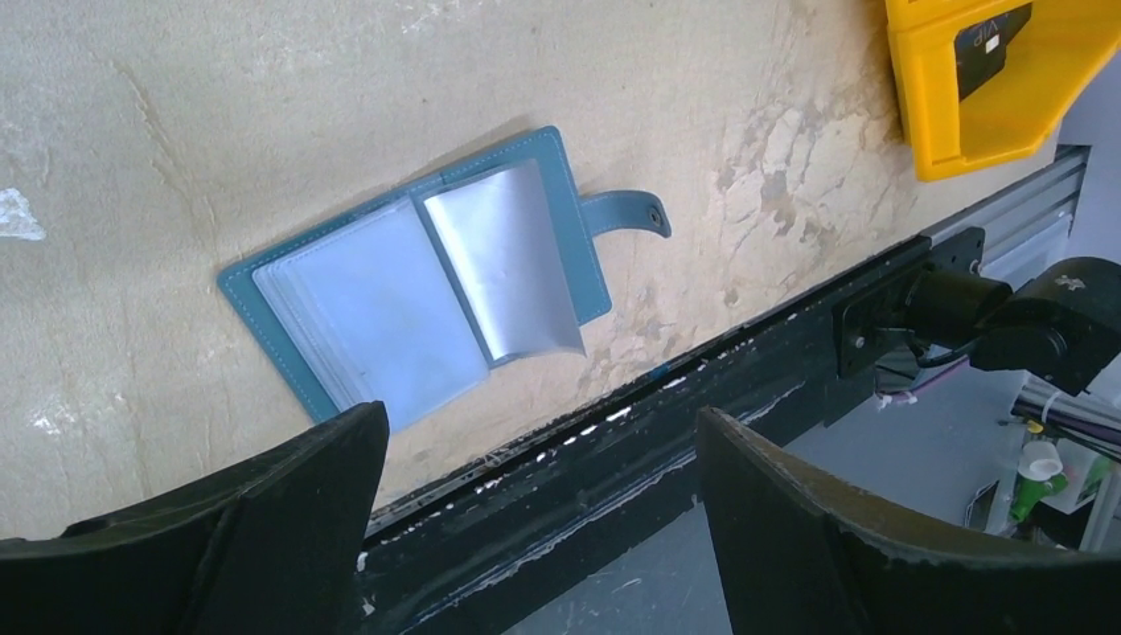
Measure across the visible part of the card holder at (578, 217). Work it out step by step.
True span ≈ 18.6 cm
Edge pixels: (275, 364), (650, 194)
Apparent span = sqrt((650 - 275)^2 + (364 - 194)^2) = 412 px
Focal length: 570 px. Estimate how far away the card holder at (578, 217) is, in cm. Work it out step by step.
Depth = focal length * true span / apparent span = 570 * 18.6 / 412 = 25.7 cm
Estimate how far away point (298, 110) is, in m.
0.219
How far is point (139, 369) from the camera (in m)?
0.220
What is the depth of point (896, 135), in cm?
42.2
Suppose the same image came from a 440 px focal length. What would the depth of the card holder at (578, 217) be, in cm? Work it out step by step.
Depth = focal length * true span / apparent span = 440 * 18.6 / 412 = 19.9 cm
